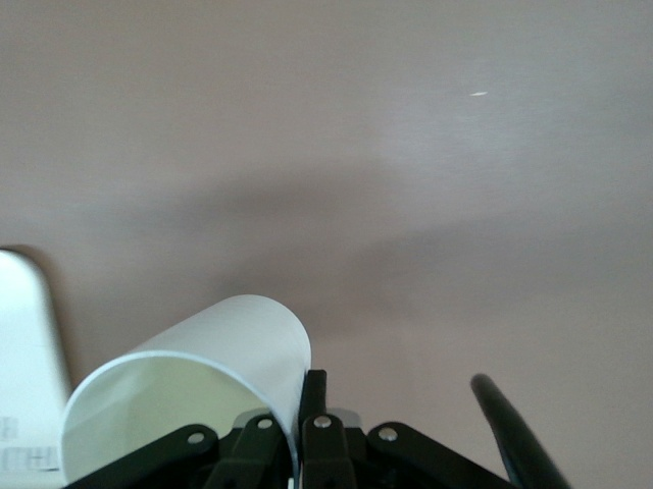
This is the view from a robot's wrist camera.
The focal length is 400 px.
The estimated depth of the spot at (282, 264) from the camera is 0.290 meters.
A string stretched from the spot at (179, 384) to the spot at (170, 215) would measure 0.157 meters.
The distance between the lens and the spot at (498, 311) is 0.282 meters.
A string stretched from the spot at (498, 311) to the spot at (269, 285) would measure 0.167 meters.
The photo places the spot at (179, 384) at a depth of 0.168 meters.
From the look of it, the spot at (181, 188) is 0.286 meters from the camera.
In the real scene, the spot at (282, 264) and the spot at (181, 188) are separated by 0.092 meters, point to point.
